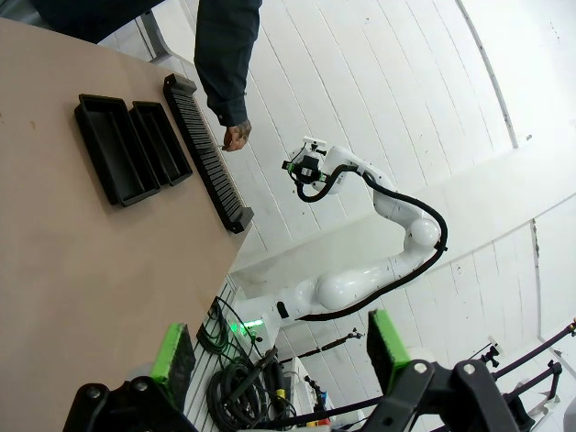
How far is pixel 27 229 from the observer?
0.280 metres

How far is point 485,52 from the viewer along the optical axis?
1.757m

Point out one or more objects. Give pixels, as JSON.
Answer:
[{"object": "trays", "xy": [111, 148]}]

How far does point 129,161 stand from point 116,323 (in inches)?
11.62

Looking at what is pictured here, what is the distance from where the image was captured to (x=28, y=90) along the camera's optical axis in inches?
12.82

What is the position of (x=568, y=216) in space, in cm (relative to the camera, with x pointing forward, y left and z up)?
(193.4, -219.5, 0.3)

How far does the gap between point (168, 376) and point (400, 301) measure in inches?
94.13

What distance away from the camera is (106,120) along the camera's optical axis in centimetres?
50.9

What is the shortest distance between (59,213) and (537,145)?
258.0 centimetres

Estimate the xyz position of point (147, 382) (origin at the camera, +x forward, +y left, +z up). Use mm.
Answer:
(92, 46, -54)

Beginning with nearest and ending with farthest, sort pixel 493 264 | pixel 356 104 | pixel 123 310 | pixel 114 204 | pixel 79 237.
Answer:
pixel 79 237, pixel 123 310, pixel 114 204, pixel 356 104, pixel 493 264

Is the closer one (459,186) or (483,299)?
(459,186)

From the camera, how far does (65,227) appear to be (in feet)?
1.124

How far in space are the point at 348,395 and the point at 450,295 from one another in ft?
3.994

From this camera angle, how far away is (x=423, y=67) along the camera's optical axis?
73.02 inches

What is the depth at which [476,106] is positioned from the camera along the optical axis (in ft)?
6.134

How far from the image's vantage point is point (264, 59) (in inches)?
76.25

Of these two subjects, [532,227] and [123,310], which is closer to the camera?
[123,310]
